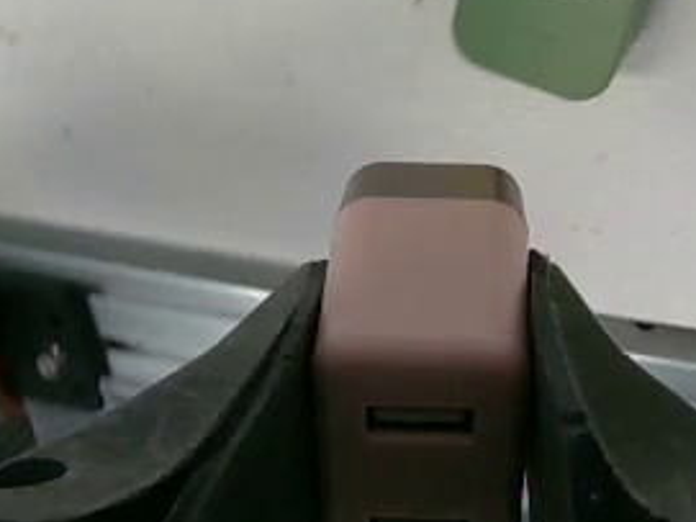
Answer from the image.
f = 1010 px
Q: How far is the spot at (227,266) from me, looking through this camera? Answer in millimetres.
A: Depth: 396 millimeters.
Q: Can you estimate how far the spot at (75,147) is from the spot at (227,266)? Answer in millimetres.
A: I get 72 millimeters.
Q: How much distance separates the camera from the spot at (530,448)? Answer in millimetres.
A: Its depth is about 82 millimeters.
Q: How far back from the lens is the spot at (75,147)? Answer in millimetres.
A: 393 millimeters from the camera.
